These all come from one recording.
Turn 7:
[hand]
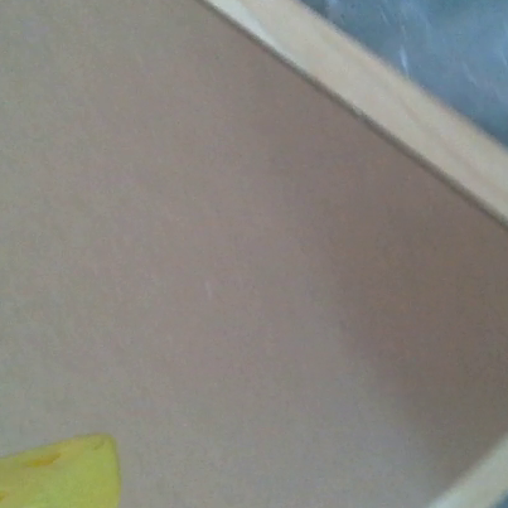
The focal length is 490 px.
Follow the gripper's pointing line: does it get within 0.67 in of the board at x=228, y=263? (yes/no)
no
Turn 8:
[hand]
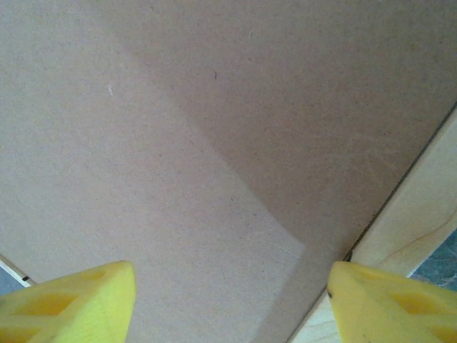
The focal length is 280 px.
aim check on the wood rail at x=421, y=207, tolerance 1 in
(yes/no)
no
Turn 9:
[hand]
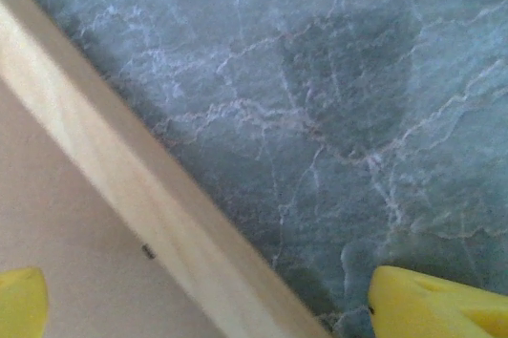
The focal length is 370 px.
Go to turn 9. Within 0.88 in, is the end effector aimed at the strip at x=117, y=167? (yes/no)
no
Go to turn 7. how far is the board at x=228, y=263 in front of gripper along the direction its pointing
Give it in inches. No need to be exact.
4
